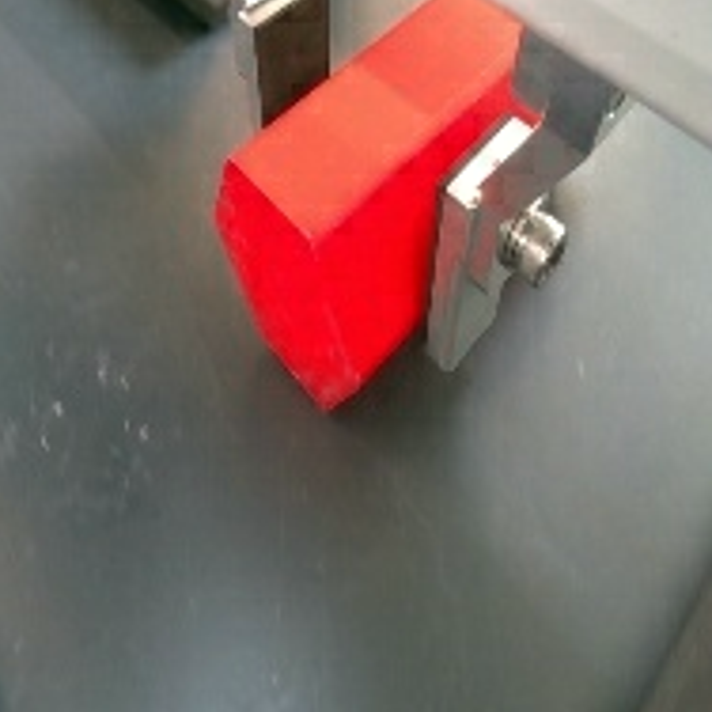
**Question:** When you look at this photo, can you tell me which of the two, the spot at pixel x=164, y=70 or the spot at pixel x=24, y=528, is positioned farther away from the camera that took it?
**Answer:** the spot at pixel x=164, y=70

**Question:** When you look at this photo, can you tell me which of the two, the spot at pixel x=335, y=664 or the spot at pixel x=85, y=380, is positioned farther away from the camera that took it?
**Answer:** the spot at pixel x=85, y=380

**Question:** When you look at this photo, can you tell me which of the two, the spot at pixel x=58, y=232 or the spot at pixel x=195, y=5, is positioned farther away from the camera that took it?
**Answer:** the spot at pixel x=195, y=5

**Question:** How far is the spot at pixel x=335, y=664 located from the spot at pixel x=195, y=5?
**Answer:** about 17.9 centimetres

**Question:** What's the range from the camera to the spot at pixel x=111, y=350?
**Answer:** about 15.8 centimetres

**Question:** What's the straight distance from the spot at pixel x=164, y=70 over to the spot at pixel x=58, y=232?
**Answer:** about 6.4 centimetres

